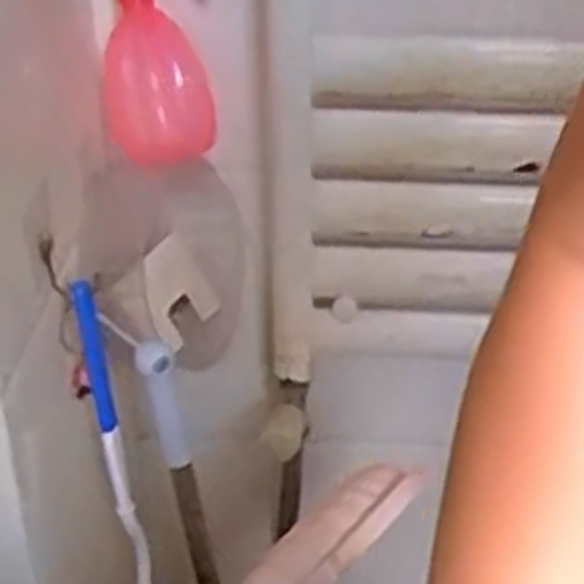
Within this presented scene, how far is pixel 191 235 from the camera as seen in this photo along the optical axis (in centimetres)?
107.2

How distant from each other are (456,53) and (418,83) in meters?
0.038

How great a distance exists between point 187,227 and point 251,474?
29.1 centimetres

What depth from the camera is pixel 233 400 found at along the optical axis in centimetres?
116.8

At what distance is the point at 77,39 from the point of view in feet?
3.296

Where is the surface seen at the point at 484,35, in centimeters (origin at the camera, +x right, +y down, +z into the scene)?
(15.3, -20.2, 93.2)

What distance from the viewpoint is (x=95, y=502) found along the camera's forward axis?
0.973m

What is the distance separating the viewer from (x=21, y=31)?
37.64 inches

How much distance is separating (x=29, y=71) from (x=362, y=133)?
10.91 inches

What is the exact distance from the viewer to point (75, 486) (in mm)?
953

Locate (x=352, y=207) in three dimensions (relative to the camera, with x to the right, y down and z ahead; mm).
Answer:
(51, -71, 996)

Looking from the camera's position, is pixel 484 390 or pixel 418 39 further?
pixel 418 39

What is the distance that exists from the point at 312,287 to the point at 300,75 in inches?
7.56

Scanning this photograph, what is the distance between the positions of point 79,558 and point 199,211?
1.056ft

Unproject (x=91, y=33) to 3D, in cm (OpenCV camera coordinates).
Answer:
(-17.0, -21.9, 101.4)

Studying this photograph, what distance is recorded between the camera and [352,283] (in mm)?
1035

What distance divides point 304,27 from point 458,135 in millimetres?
155

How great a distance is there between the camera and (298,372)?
1074 millimetres

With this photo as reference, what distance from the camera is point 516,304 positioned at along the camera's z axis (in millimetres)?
364

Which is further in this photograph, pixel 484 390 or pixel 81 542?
pixel 81 542
